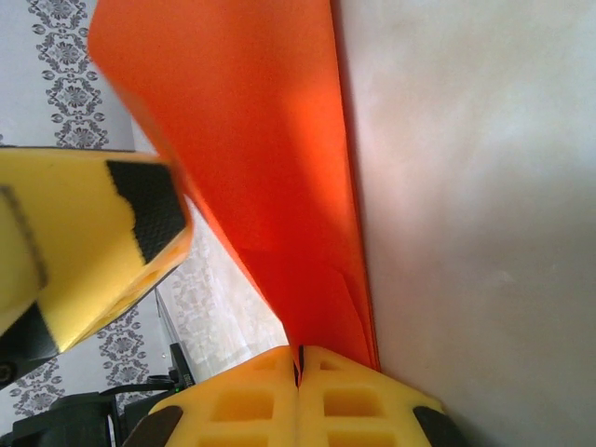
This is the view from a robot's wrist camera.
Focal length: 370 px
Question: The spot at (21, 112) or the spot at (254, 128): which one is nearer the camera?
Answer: the spot at (254, 128)

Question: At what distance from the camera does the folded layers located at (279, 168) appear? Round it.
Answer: 8cm

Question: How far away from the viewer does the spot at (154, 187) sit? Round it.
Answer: 8cm

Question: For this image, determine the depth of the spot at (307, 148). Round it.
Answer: 8cm

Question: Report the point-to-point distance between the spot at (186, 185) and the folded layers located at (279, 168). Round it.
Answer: 2cm

